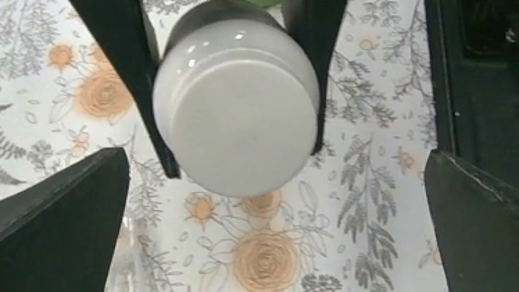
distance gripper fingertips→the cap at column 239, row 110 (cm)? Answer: around 2.0 centimeters
